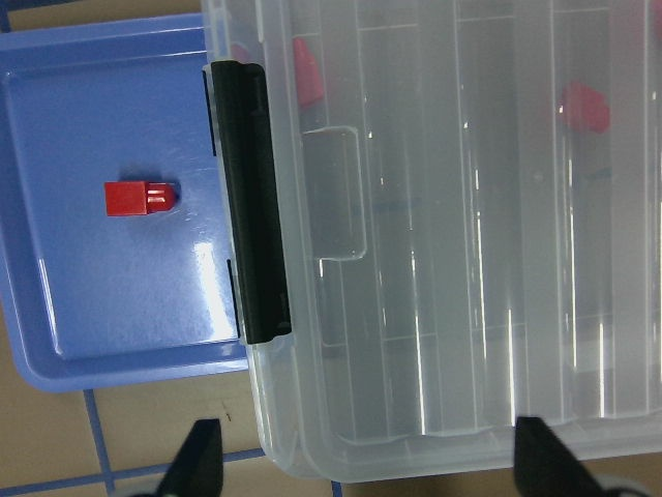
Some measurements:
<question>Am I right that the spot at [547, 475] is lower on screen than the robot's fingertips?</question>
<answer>Yes.</answer>
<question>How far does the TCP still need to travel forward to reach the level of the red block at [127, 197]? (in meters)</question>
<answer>0.287 meters along the approach axis.</answer>
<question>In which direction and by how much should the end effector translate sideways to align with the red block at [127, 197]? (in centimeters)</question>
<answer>20.1 centimeters left to line up with the red block at [127, 197].</answer>
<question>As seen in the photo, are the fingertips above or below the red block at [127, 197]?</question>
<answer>In the photo, the fingertips are below the red block at [127, 197].</answer>
